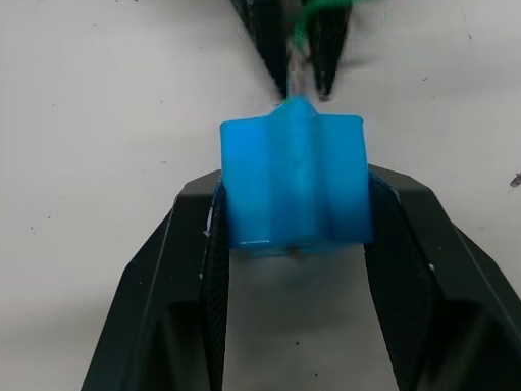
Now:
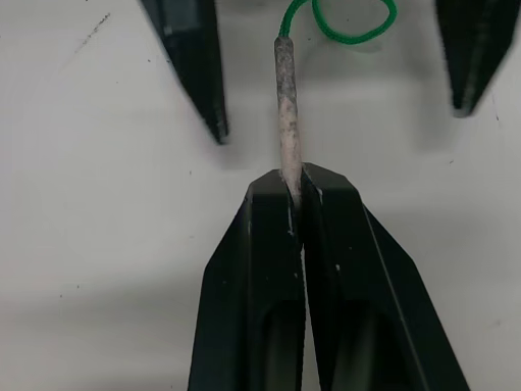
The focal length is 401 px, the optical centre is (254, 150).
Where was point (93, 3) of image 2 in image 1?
out of view
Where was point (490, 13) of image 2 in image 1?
moved
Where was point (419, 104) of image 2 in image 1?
[390, 25]
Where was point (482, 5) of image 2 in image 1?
moved
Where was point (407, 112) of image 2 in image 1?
[378, 33]
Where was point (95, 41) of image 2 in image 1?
out of view
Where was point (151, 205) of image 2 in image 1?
[120, 135]
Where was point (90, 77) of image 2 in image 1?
[56, 19]
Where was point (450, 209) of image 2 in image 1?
[426, 122]
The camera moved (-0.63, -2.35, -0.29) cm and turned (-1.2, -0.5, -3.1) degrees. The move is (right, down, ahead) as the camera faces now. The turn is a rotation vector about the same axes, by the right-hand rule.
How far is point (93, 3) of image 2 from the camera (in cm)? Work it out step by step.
Match in image 1: out of view, so can't triangulate
Depth by eye ≈ 13.7 cm
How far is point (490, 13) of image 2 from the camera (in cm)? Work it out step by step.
Match in image 1: it moved, so can't triangulate
Depth by eye ≈ 8.5 cm
